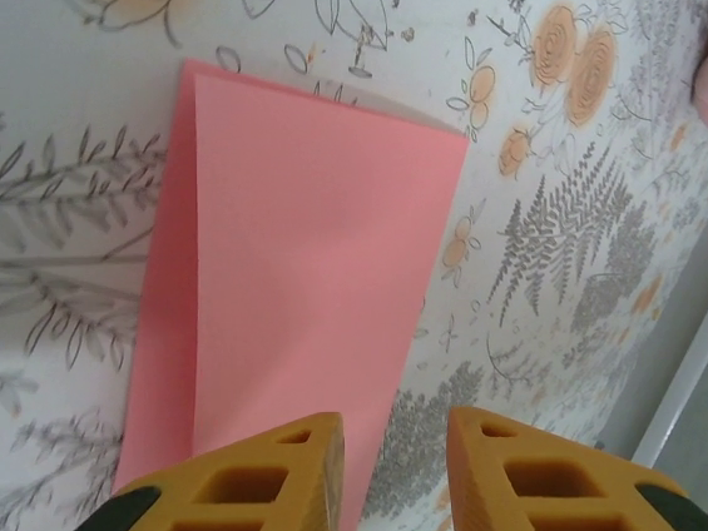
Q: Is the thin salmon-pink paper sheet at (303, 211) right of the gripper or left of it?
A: left
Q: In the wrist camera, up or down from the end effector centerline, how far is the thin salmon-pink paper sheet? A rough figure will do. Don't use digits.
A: up one inch
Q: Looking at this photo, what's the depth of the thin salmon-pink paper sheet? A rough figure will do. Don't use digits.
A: five inches
